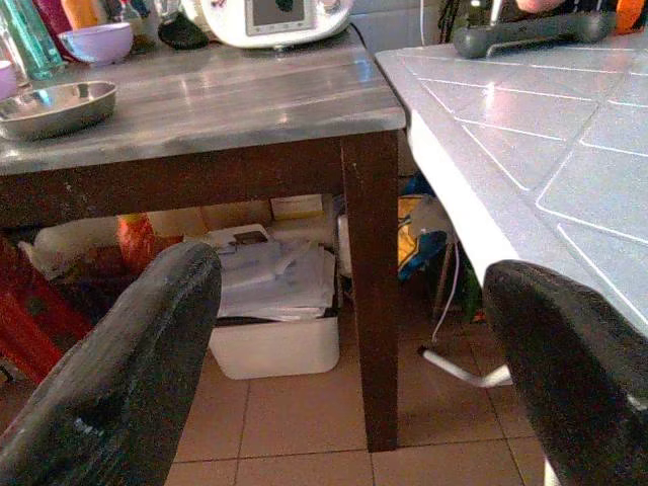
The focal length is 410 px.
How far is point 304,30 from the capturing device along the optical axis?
0.703m

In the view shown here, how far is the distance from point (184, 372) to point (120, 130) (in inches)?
18.06

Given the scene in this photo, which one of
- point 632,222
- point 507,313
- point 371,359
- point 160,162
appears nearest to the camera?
point 507,313

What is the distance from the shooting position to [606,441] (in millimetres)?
63

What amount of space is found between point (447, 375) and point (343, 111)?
763mm

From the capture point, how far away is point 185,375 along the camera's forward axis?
79mm

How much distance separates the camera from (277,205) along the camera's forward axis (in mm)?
1039

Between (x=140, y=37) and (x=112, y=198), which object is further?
(x=140, y=37)

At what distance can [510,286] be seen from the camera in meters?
0.093

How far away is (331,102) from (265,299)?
0.544 meters

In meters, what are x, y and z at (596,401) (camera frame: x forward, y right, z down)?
(0.065, 0.043, 0.026)

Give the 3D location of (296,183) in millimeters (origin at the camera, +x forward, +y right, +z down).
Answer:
(464, -36, -65)

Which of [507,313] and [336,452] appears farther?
[336,452]

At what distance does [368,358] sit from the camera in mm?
668

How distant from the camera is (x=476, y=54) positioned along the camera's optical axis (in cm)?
55.6

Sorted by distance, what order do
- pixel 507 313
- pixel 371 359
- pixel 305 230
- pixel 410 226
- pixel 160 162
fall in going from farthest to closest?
pixel 305 230, pixel 410 226, pixel 371 359, pixel 160 162, pixel 507 313

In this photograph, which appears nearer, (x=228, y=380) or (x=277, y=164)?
(x=277, y=164)

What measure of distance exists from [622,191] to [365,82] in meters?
0.338

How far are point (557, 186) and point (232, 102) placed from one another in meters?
0.382

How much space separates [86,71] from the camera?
2.660ft

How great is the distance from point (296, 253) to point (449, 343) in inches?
17.94

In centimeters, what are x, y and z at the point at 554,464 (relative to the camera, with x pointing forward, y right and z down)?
(7.5, 4.2, 4.1)

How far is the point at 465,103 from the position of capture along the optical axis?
40.5 centimetres
